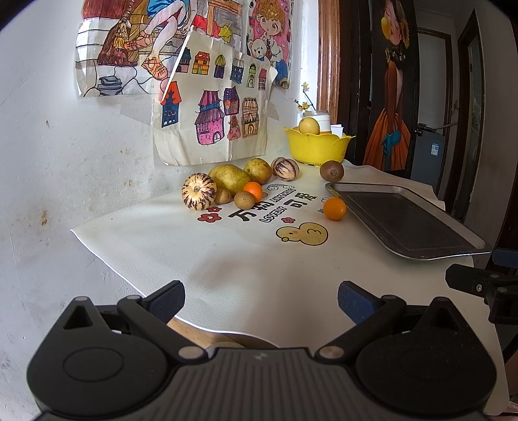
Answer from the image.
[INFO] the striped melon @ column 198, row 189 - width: 4.8 cm
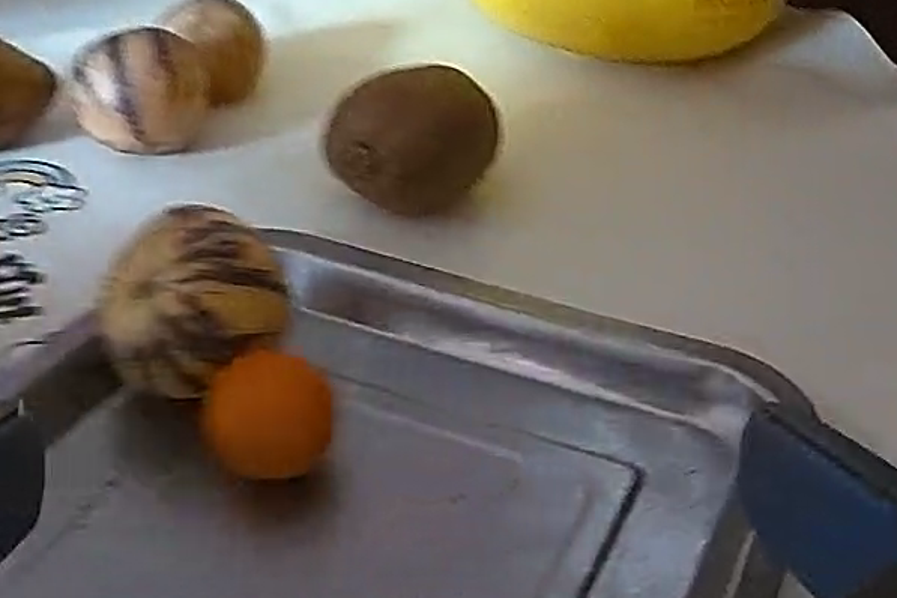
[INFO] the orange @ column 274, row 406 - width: 3.3 cm
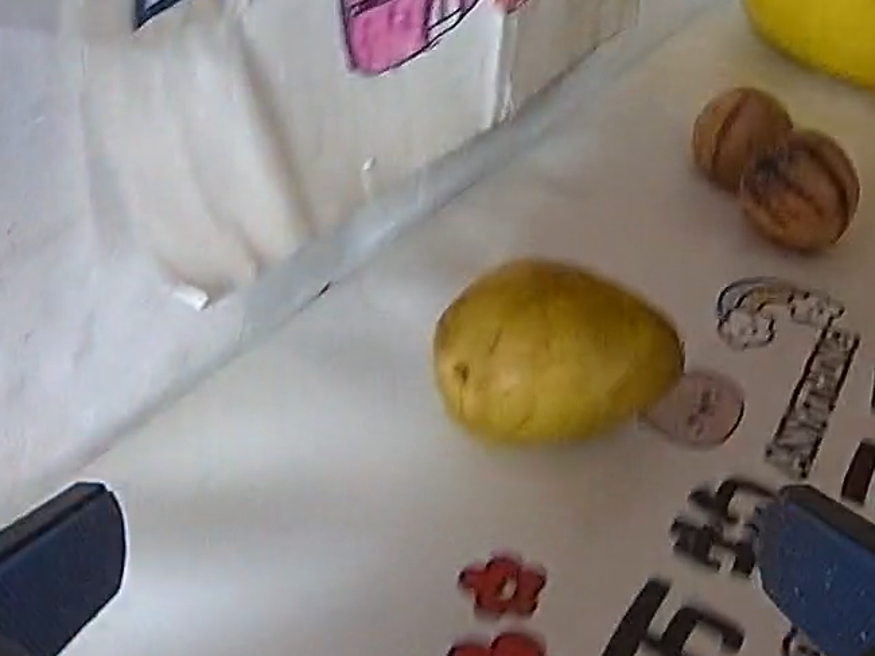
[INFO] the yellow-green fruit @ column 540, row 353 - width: 4.8 cm
